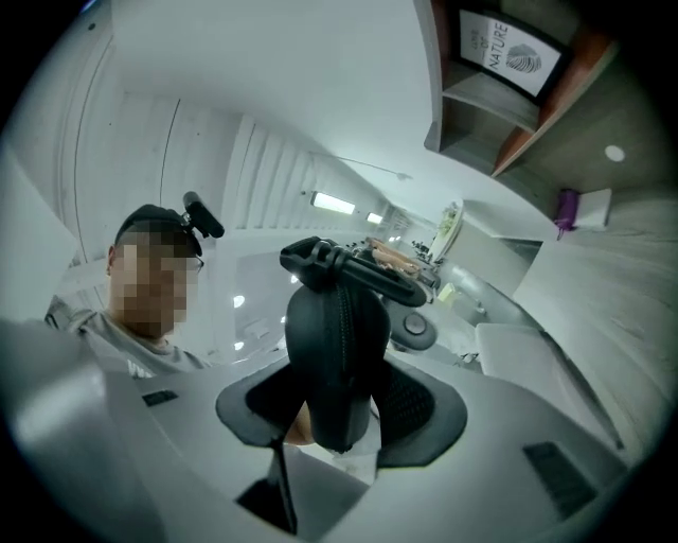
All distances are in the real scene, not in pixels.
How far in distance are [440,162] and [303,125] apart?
1.042 metres

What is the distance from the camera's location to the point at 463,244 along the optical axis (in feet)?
2.860

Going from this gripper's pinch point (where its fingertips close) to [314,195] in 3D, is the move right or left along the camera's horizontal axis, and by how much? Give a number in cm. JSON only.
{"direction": "left", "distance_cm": 31.1}

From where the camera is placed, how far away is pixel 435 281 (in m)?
3.284

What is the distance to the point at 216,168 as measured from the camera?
3.512 feet

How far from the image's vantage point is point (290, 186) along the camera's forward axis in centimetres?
191.0

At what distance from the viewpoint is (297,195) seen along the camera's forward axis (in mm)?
2090

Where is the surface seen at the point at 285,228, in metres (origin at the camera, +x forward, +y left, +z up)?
(2.260, 0.797, 0.657)

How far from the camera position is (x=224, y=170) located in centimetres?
106.1

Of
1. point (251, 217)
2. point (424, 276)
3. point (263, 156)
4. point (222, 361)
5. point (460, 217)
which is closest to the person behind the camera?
point (460, 217)

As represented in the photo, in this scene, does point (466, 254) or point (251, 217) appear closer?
point (466, 254)

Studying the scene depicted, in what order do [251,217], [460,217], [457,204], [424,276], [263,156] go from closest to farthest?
[460,217] < [457,204] < [263,156] < [251,217] < [424,276]

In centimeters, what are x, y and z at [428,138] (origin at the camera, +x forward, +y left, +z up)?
(43.9, -32.8, 49.4)

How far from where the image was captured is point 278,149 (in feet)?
4.800

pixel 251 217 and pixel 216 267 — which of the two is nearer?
pixel 216 267

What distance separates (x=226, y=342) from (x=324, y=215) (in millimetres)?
2671

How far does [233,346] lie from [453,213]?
126.29 inches

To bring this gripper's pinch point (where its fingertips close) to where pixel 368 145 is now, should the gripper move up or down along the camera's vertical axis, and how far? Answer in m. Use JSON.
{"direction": "up", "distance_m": 1.016}

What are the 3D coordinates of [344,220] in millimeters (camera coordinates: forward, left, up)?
(3506, -125, 1192)

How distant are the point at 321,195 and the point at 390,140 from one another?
51.28 inches

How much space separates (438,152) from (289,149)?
1791 mm

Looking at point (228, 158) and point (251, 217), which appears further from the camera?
point (251, 217)

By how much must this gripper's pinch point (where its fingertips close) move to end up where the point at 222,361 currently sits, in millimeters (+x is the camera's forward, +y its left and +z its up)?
(2053, 1965, -1445)

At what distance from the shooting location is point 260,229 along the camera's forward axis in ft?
6.139

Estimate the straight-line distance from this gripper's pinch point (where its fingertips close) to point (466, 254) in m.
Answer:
1.164

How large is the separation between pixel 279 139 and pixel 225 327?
243.6cm

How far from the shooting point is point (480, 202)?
929 millimetres
